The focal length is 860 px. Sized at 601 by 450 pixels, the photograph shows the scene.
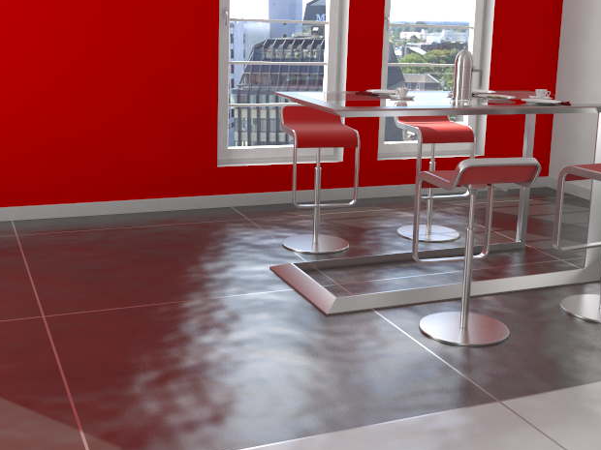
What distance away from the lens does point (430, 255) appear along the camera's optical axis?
5167mm

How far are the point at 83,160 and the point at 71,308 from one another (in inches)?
74.8

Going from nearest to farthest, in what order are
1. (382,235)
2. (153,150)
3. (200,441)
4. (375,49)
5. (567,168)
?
(200,441)
(567,168)
(382,235)
(153,150)
(375,49)

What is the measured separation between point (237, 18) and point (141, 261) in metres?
2.11

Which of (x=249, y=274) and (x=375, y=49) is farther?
(x=375, y=49)

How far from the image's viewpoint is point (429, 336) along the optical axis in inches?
155

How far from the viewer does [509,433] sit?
3.07 m

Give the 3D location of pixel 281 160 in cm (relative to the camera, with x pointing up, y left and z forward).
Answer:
(50, 14, 655)

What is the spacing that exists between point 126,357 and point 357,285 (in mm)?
1443

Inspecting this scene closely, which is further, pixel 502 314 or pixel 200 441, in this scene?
pixel 502 314

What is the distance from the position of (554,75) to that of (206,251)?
3.65 meters

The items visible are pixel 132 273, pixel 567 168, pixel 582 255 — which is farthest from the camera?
pixel 582 255

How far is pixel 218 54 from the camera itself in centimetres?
604

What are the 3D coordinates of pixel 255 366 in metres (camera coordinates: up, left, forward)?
(-0.58, 0.18, 3.59)

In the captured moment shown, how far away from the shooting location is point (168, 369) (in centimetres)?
355

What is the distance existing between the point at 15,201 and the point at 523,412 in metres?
3.82

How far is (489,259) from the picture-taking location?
517 cm

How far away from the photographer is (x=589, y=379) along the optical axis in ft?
11.5

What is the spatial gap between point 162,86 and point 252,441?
11.5ft

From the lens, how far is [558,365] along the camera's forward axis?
12.0 ft

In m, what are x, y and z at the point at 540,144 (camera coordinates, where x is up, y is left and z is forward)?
(0.69, -2.07, 7.28)

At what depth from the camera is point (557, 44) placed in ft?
23.3
